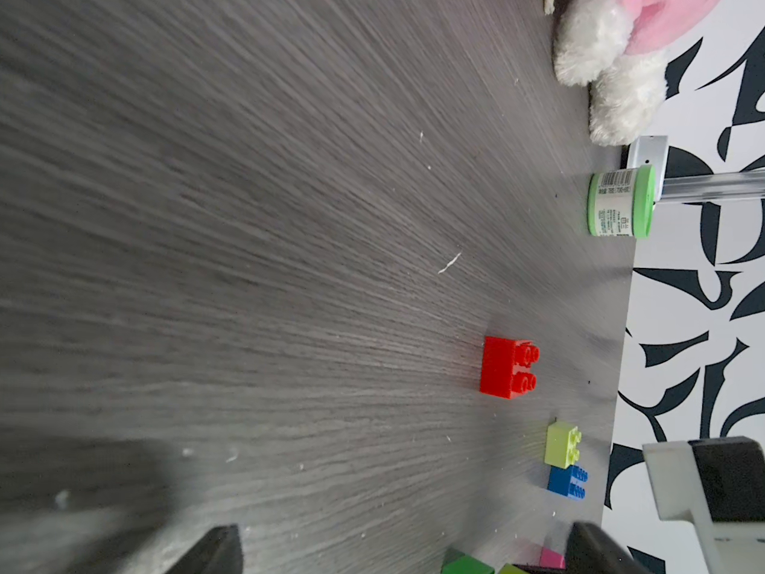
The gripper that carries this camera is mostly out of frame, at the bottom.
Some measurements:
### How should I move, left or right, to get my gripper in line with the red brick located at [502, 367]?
right

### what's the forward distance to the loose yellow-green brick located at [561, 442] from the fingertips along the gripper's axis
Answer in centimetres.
about 21.6 centimetres

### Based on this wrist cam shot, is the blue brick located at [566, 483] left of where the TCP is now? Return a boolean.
false

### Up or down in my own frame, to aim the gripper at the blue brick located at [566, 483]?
down

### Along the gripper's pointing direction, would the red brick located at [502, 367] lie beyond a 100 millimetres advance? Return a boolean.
true

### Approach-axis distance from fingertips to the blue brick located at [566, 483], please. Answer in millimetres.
about 214 millimetres

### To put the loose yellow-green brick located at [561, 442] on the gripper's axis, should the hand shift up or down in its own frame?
down

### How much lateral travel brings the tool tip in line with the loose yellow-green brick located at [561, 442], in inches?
5.9 inches to the right

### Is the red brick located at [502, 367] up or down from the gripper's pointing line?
down

